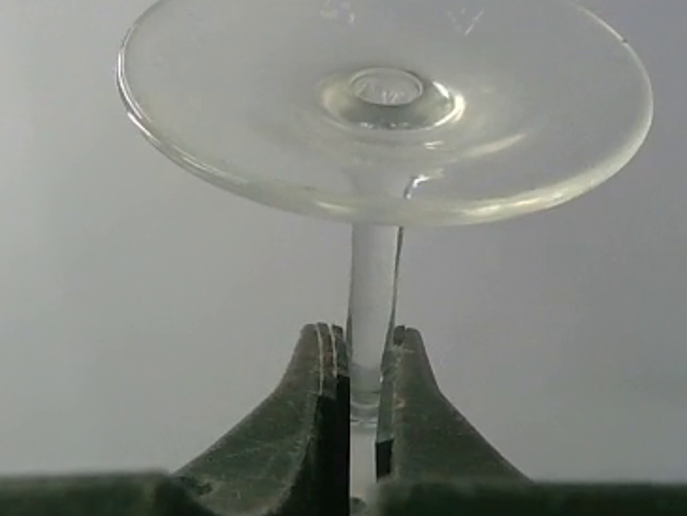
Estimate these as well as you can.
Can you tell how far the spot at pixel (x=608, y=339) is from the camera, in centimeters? Approximately 56 cm
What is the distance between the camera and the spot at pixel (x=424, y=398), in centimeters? Approximately 10 cm
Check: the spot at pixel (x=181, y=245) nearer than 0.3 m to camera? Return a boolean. False
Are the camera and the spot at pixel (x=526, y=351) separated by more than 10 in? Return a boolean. True
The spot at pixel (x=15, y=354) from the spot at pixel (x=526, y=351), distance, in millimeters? Approximately 427 mm
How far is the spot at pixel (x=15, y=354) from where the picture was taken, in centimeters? Approximately 65 cm
